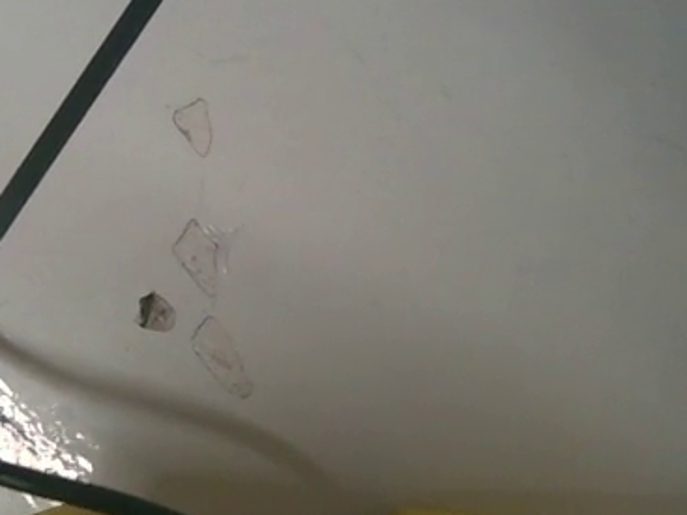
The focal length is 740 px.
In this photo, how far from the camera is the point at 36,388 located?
0.097m

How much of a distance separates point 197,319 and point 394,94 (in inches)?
1.51

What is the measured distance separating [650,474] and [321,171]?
5.3 centimetres

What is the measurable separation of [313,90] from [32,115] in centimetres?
3.9

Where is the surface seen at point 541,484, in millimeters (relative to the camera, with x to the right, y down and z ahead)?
(24, 27, 92)

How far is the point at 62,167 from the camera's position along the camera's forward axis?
0.322 feet

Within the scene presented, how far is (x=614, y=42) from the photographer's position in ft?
0.311

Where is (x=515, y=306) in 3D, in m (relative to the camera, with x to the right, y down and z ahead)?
(0.021, 0.006, 0.094)

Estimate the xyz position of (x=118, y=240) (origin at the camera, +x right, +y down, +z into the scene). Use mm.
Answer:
(-30, -2, 97)

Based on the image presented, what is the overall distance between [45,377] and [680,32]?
3.60 inches

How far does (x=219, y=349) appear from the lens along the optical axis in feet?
0.313

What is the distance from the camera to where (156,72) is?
0.098 meters

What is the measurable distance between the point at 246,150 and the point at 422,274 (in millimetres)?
28

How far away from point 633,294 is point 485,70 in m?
0.033

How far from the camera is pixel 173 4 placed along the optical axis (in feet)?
0.323

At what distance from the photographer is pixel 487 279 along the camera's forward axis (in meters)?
0.094

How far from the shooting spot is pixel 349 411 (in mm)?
94

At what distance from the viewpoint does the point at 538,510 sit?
9.2cm
